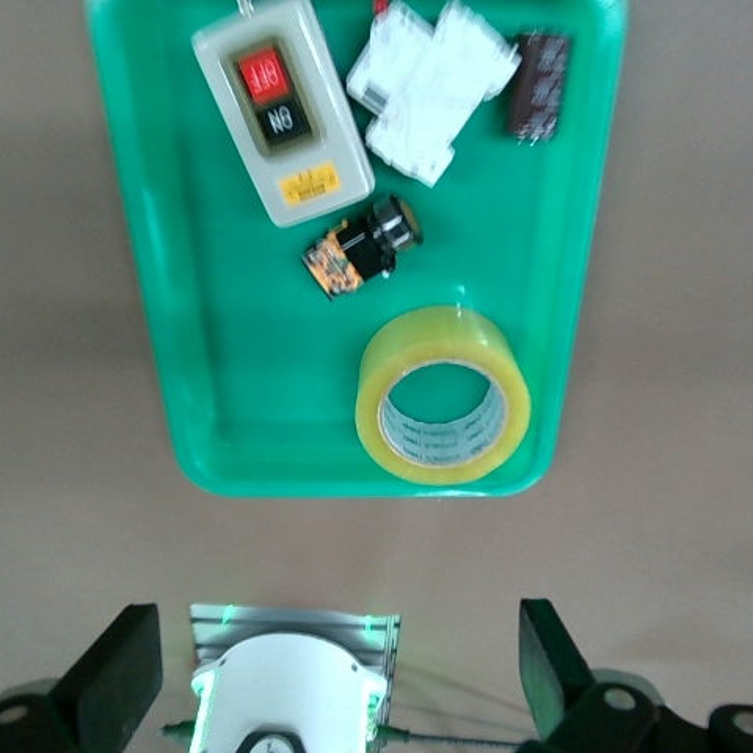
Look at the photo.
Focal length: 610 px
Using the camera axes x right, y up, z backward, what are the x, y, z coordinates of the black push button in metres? (-0.047, 0.128, -0.295)
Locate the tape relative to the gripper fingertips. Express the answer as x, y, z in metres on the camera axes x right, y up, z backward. (0.063, 0.016, -0.249)
